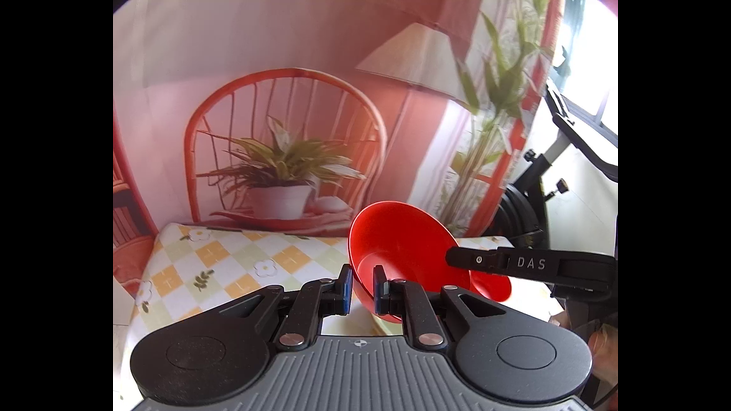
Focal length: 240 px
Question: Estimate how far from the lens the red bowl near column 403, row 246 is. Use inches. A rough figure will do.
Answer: 9 inches

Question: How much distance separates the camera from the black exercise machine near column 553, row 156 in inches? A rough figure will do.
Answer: 24 inches

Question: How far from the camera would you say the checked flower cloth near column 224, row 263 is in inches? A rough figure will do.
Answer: 15 inches

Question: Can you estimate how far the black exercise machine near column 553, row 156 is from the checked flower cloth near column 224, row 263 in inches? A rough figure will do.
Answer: 40 inches

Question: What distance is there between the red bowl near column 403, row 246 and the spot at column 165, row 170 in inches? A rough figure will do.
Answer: 18 inches

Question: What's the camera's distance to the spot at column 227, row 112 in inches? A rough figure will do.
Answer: 13 inches

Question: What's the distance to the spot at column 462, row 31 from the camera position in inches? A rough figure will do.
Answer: 13 inches

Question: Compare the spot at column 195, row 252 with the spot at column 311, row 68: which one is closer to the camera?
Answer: The spot at column 311, row 68

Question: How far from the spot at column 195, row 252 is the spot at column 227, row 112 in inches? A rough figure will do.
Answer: 11 inches

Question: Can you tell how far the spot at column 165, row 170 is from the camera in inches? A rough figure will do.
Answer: 13 inches

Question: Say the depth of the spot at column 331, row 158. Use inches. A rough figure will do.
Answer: 19 inches

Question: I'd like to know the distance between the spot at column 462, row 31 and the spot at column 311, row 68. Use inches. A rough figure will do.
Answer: 12 inches

